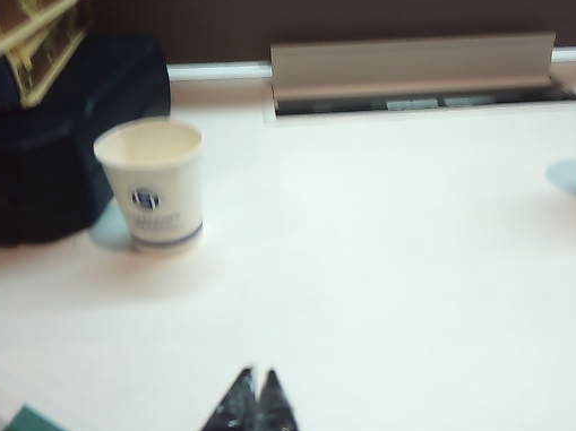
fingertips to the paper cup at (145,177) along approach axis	23 cm.
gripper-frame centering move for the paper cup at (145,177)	Left 10 cm; down 8 cm.
